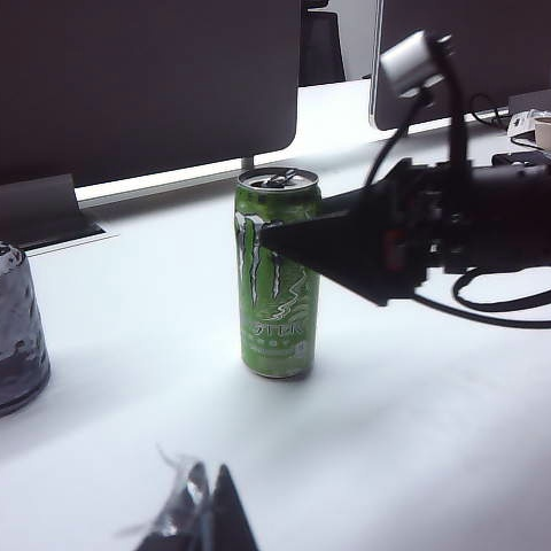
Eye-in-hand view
teleop check: sideways distance from claw to the can? (Unit: inches) Answer in JSON. Use signs: + is left.
Answer:
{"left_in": -0.8}
What is the projected distance from the fingertips to the can along the approach direction? (Unit: inches) Answer in JSON.
Answer:
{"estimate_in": 9.3}
